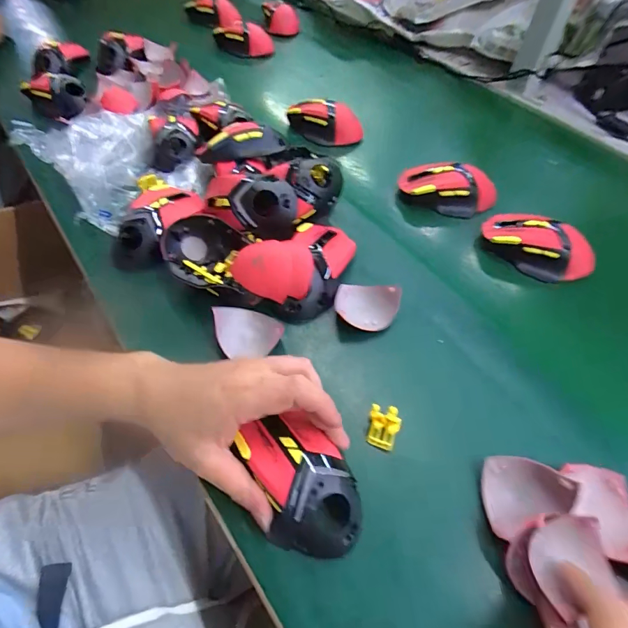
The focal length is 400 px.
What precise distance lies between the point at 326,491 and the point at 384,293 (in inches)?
7.43

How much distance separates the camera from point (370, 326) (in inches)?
15.05

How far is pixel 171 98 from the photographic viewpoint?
58.8 cm

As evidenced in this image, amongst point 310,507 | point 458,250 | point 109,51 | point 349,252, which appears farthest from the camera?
point 109,51

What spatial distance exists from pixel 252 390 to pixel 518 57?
70.8 centimetres

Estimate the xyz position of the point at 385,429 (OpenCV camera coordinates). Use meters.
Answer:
(0.058, 0.093, 0.321)

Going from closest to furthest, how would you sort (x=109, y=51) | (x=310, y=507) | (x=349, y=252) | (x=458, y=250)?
(x=310, y=507) < (x=349, y=252) < (x=458, y=250) < (x=109, y=51)

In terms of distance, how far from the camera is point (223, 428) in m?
0.28

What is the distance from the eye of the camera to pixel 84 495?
1.410 feet

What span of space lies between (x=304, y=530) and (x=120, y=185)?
44.2 cm

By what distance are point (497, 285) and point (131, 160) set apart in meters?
0.47

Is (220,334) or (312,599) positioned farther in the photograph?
(220,334)

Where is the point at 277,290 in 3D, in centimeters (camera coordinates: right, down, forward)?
(-3.5, -2.2, 37.5)

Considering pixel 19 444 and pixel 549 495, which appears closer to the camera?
pixel 549 495

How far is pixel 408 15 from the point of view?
74.5 centimetres

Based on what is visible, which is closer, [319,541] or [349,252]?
[319,541]

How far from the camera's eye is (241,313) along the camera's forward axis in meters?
0.38

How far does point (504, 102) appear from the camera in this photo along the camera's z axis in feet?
2.22

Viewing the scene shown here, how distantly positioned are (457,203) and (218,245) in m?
0.29

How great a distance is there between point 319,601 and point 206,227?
1.113 ft

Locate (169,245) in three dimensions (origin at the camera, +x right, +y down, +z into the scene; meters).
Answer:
(-0.153, -0.072, 0.417)

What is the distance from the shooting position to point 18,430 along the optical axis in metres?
0.32

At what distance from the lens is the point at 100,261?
446 millimetres
